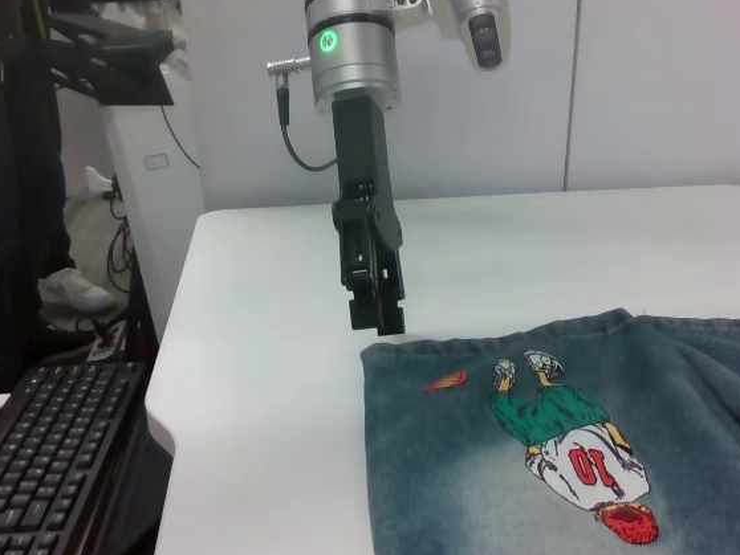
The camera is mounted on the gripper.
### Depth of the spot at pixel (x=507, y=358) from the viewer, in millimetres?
503 millimetres

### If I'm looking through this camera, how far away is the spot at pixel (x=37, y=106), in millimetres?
1516 millimetres

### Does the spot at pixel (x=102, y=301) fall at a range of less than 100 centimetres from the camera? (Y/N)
N

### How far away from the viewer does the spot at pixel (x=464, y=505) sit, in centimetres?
38.0 centimetres

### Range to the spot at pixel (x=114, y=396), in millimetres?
837 millimetres

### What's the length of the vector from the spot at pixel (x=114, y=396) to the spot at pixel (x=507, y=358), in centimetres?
49.0 centimetres

